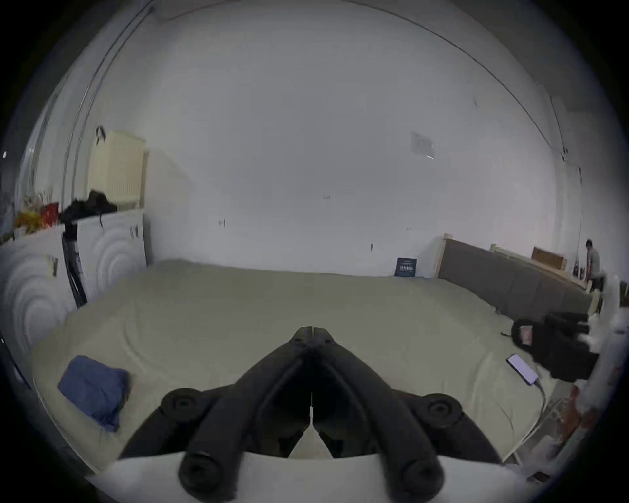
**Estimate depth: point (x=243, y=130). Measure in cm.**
94.7 centimeters

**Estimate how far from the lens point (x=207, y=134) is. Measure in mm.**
923 millimeters

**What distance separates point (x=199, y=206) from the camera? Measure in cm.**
103.3 centimeters

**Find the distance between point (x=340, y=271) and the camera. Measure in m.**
1.214 meters

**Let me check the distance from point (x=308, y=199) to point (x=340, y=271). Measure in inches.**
20.0 inches

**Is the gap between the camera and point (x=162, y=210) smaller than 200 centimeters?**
yes

